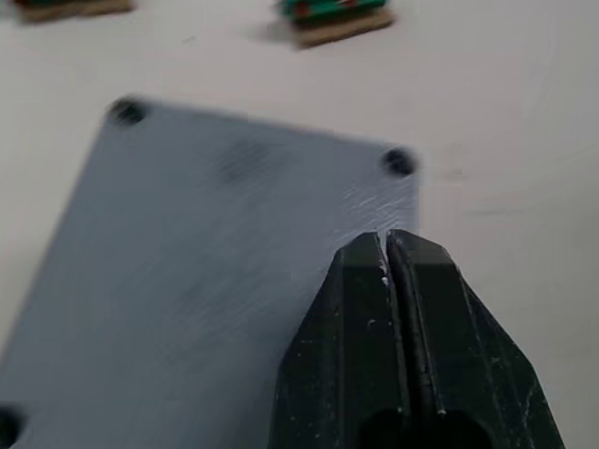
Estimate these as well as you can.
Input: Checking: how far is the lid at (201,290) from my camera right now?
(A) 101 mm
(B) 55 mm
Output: A
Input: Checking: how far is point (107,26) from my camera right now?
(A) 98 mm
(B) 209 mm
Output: B
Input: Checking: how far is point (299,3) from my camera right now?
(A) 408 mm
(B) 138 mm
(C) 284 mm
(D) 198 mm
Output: D
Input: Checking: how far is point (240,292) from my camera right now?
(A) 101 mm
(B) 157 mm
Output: A
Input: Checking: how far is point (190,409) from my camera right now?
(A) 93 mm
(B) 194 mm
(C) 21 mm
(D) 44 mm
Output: A
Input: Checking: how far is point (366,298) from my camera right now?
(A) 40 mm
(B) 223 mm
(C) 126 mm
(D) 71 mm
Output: D
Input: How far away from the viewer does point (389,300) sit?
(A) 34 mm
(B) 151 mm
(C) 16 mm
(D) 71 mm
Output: D
